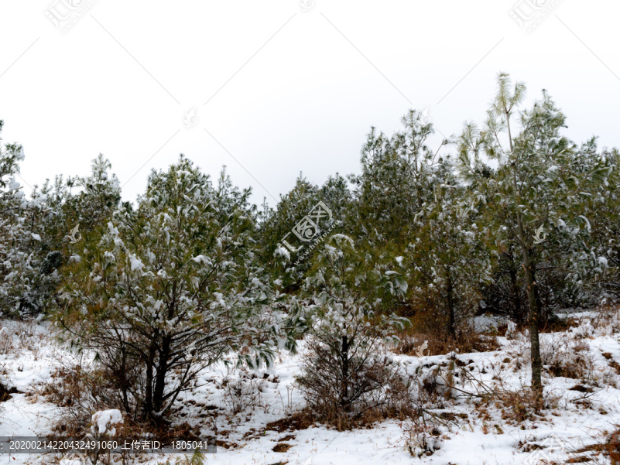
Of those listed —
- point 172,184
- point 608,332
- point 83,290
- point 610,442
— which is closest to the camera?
point 610,442

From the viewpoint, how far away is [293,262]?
474 inches

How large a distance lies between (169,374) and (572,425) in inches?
255

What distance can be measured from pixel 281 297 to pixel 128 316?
6.74 ft

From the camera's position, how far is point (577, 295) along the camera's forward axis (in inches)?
435

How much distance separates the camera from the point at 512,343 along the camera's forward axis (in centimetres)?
763

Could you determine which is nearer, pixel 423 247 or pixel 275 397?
pixel 275 397

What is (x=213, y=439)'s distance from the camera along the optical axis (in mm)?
5148

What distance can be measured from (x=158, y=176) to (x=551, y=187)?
18.4 feet

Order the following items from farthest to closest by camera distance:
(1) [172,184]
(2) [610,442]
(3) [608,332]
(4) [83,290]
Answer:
(3) [608,332] → (1) [172,184] → (4) [83,290] → (2) [610,442]

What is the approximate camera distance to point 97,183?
39.4 ft

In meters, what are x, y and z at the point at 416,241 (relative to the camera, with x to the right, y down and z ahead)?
(2.36, 0.19, 8.29)

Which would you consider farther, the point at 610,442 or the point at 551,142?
the point at 551,142

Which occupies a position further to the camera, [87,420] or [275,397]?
[275,397]

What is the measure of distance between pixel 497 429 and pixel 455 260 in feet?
12.7

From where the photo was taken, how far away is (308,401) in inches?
229

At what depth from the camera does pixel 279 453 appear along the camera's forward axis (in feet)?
14.9

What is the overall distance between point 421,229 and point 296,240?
6.04m

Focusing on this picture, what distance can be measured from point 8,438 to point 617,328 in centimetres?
1089

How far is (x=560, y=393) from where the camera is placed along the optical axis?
208 inches

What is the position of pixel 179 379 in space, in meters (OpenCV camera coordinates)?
(-2.49, 2.80, 7.04)

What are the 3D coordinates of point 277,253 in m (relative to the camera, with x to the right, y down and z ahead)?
(-0.48, 0.31, 5.51)

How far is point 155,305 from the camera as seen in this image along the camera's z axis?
4657 millimetres
